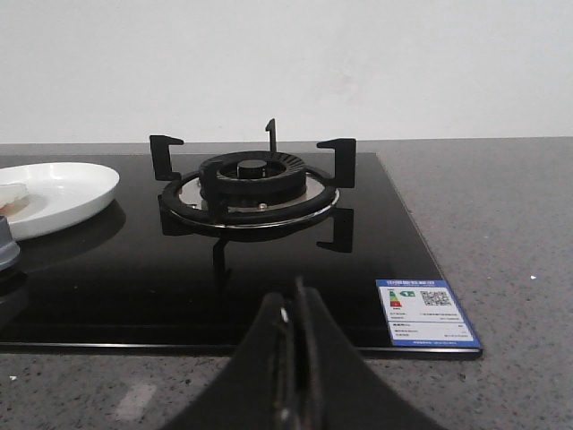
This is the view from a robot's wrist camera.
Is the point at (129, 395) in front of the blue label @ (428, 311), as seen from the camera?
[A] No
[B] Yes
[B] Yes
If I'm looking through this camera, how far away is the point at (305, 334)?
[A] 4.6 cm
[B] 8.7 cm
[B] 8.7 cm
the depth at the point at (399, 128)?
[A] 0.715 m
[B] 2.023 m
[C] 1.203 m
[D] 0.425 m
[A] 0.715 m
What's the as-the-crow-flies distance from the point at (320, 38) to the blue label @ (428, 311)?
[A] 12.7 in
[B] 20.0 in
[B] 20.0 in
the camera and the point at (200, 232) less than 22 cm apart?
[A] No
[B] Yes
[A] No
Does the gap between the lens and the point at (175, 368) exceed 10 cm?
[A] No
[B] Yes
[B] Yes
